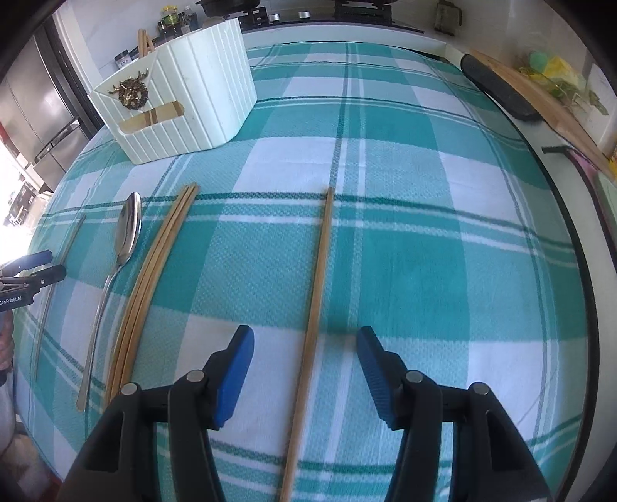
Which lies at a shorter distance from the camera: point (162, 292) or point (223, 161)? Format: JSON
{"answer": "point (162, 292)"}
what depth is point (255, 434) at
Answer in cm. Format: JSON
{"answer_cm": 10.6}
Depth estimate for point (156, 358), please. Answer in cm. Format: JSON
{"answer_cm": 12.7}
